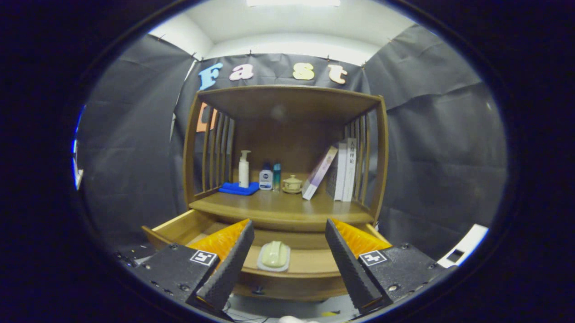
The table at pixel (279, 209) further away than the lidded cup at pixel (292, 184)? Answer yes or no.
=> No.
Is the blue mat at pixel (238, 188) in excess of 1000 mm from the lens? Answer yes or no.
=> No.
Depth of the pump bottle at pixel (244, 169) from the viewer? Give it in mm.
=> 609 mm, roughly.
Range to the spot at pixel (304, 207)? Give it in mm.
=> It's 442 mm away.
